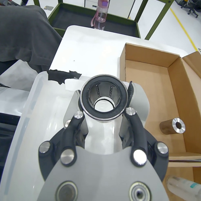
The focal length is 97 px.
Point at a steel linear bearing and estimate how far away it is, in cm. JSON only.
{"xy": [103, 115], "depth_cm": 10.0}
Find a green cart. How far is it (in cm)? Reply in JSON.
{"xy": [116, 19], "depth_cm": 80.3}
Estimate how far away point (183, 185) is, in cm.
18.1
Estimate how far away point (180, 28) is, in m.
2.020
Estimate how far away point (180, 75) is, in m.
0.333
